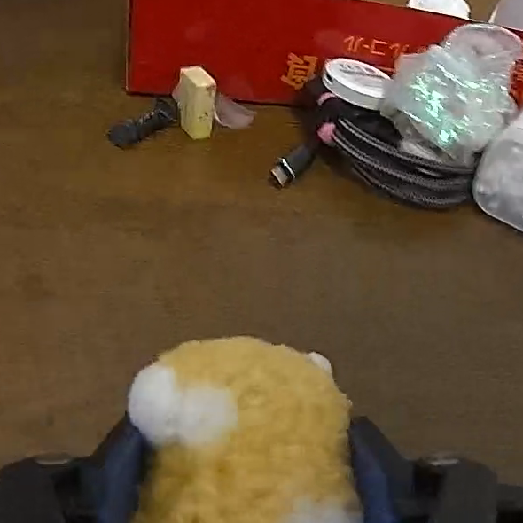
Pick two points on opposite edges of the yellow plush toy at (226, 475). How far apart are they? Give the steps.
True span ≈ 3.9 cm
Opposite edges: (146, 477), (352, 473)
Apparent span = sqrt((352 - 146)^2 + (477 - 473)^2) = 206 px
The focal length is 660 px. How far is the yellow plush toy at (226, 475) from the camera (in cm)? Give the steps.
Depth = focal length * true span / apparent span = 660 * 3.9 / 206 = 12.5 cm
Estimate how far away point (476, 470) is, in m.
0.099
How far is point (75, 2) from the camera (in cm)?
47.7
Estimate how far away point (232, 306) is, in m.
0.240
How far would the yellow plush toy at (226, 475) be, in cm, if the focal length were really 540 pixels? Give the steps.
Depth = focal length * true span / apparent span = 540 * 3.9 / 206 = 10.2 cm
